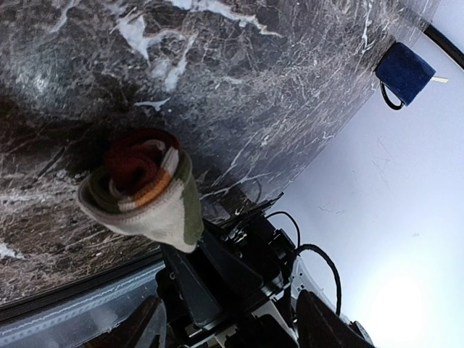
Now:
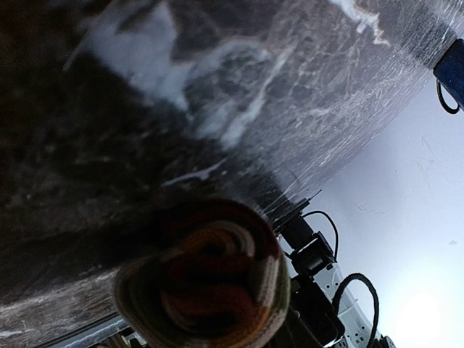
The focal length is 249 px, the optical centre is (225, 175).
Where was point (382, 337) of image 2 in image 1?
[351, 323]
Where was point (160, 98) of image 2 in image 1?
[137, 51]
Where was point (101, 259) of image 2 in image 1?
[91, 163]
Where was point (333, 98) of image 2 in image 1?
[241, 71]
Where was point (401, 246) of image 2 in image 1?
[364, 242]
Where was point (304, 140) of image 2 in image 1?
[228, 104]
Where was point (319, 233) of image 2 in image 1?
[281, 229]
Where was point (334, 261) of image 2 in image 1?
[297, 254]
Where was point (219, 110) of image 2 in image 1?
[162, 62]
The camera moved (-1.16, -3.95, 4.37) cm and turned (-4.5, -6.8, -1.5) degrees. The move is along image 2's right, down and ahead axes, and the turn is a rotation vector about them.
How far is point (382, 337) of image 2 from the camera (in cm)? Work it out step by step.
Same point in image 1: (351, 323)
Lens distortion: too large to triangulate
Depth ~ 34.7 cm
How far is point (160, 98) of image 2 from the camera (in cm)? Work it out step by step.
Same point in image 1: (137, 51)
Lens distortion: too large to triangulate
Depth ~ 3.1 cm
